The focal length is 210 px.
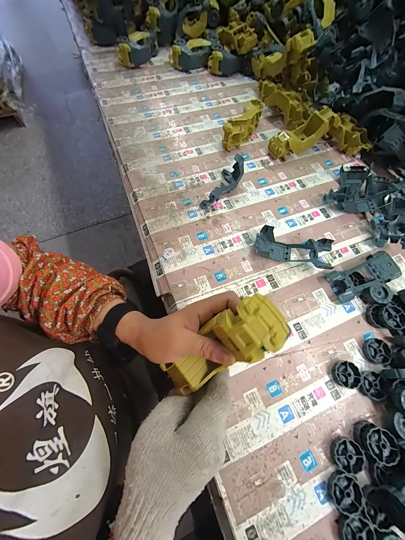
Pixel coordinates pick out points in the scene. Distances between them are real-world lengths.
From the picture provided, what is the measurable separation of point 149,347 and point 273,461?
0.24 m

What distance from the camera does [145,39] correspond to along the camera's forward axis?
0.72m

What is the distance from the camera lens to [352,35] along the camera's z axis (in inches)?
24.27

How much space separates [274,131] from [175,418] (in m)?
0.70

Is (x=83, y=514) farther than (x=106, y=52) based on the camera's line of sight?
No

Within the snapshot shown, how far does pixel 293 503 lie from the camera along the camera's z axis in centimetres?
26.9

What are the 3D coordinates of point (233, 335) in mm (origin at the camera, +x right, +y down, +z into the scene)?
(29, 61, 193)

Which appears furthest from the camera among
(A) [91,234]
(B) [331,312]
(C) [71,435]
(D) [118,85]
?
(A) [91,234]

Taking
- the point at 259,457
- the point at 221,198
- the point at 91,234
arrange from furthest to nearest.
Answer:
the point at 91,234
the point at 221,198
the point at 259,457

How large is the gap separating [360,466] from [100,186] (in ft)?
5.79

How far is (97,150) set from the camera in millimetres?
1686

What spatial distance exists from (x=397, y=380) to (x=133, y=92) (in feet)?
3.19

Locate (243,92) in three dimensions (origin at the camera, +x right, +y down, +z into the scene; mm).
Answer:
(135, -587, 679)

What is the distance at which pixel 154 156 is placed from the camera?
1.739 ft

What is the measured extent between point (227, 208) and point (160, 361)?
0.34m

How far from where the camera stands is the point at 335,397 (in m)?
0.32

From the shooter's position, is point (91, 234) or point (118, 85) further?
point (91, 234)

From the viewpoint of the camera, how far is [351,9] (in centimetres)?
60.1

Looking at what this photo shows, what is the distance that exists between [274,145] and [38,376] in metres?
0.62

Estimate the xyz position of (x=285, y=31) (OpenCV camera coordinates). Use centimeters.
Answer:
(26.6, -76.4, 66.0)

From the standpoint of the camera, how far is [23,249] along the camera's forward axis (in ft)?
0.98

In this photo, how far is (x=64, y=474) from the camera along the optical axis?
0.20m

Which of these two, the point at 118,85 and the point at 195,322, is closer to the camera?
the point at 195,322
